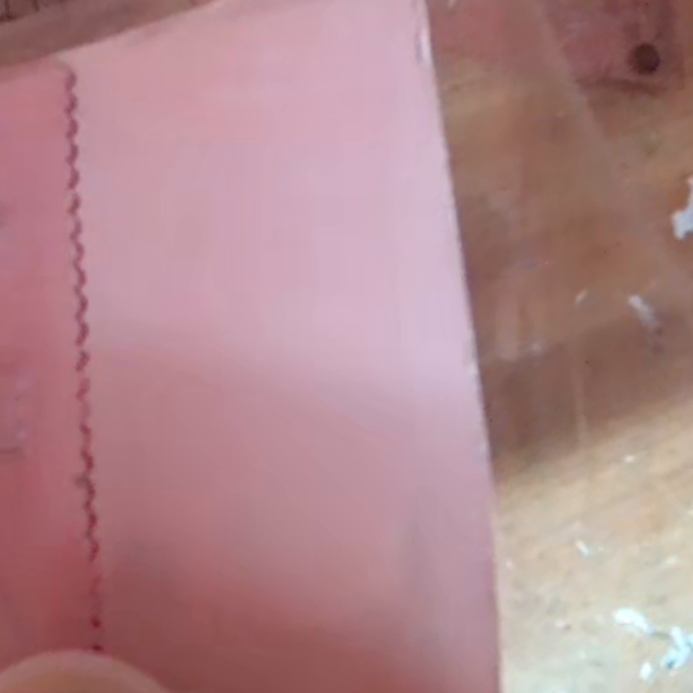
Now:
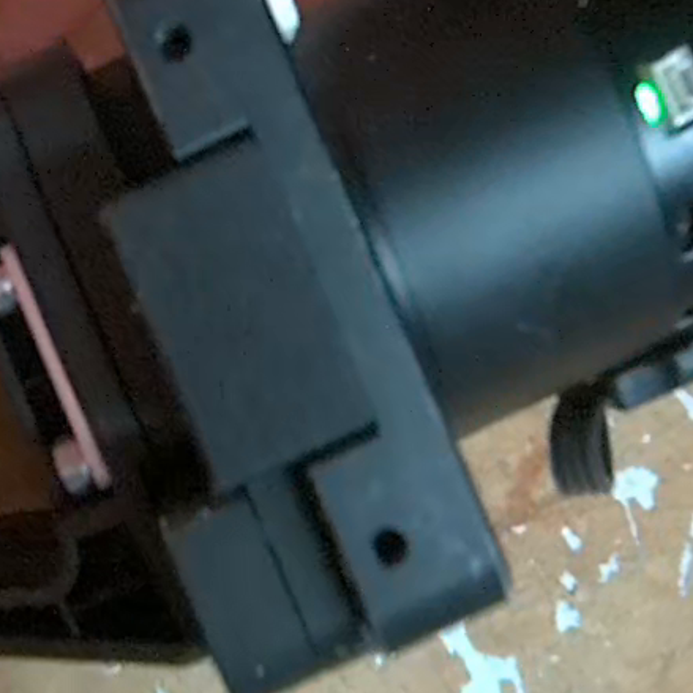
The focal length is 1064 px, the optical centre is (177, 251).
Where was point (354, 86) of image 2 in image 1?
moved
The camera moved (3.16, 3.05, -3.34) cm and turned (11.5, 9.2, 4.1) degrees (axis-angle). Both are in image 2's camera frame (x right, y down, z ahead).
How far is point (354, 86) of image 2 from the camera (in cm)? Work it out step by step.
Match in image 1: it moved, so can't triangulate
Depth by eye ≈ 10.8 cm
